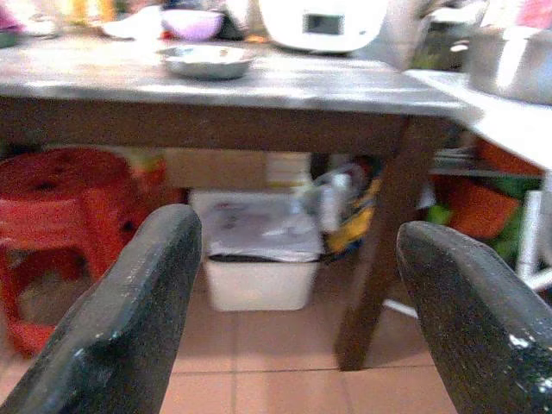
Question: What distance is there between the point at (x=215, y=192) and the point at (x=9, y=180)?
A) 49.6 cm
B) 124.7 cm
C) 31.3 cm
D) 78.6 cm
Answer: A) 49.6 cm

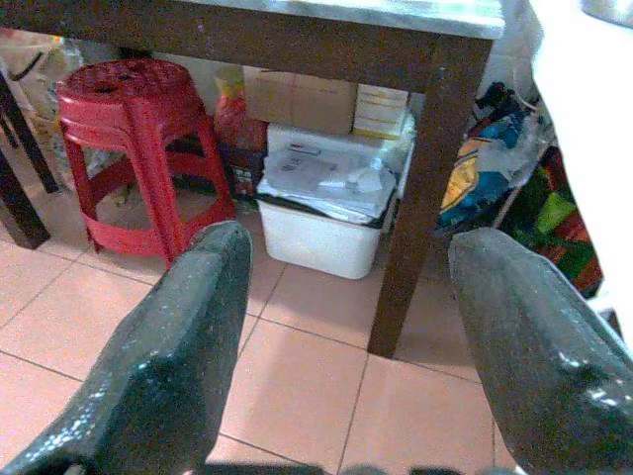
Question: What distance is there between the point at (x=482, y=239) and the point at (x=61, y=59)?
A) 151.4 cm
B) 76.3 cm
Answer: A) 151.4 cm

